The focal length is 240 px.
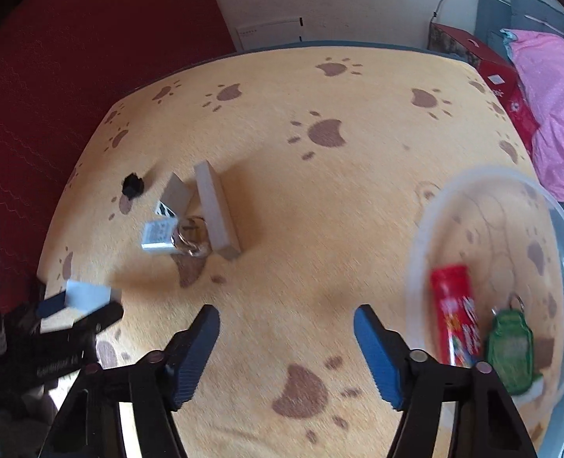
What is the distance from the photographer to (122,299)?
0.681 ft

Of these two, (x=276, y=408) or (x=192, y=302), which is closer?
(x=276, y=408)

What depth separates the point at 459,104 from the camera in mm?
220

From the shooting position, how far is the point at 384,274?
6.58 inches

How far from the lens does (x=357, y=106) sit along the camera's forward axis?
0.240 meters

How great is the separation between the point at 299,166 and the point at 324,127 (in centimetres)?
5.7

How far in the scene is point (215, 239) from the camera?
0.575 ft

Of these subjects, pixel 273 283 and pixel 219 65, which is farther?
pixel 219 65

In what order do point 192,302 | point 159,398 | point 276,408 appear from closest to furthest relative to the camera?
point 159,398
point 276,408
point 192,302

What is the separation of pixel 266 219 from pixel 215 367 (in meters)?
0.131

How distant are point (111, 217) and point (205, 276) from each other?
17.7cm

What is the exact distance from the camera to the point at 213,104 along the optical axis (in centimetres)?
29.6

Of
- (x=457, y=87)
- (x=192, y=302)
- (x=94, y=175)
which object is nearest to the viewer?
(x=192, y=302)

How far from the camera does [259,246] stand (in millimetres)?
197

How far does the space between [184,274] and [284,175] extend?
128mm

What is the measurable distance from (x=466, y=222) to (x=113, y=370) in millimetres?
255

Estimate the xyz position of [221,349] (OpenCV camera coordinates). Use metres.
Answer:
(-0.048, 0.094, 0.169)

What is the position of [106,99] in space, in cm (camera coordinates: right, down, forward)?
(-44.1, -33.4, 42.3)

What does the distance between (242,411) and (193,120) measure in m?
0.335

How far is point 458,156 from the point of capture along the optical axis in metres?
0.192

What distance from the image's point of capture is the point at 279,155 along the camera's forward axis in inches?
9.06

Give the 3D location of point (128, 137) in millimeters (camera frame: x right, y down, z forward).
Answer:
(-259, -158, 328)
